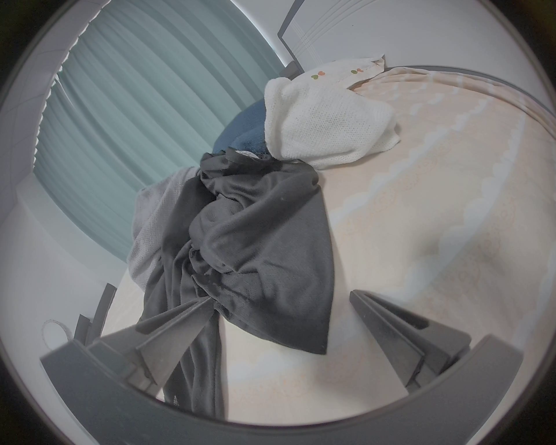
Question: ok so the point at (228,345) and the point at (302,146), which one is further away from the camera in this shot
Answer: The point at (302,146).

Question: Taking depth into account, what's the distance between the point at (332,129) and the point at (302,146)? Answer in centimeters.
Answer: About 3.7 centimetres.

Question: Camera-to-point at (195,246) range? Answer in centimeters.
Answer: About 16.6 centimetres.

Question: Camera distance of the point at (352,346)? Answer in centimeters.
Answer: About 6.1 centimetres.

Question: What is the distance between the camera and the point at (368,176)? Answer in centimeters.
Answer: About 12.7 centimetres.

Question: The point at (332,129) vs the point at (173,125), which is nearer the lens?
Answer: The point at (332,129).

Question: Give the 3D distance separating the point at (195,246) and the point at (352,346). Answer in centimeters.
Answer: About 17.8 centimetres.

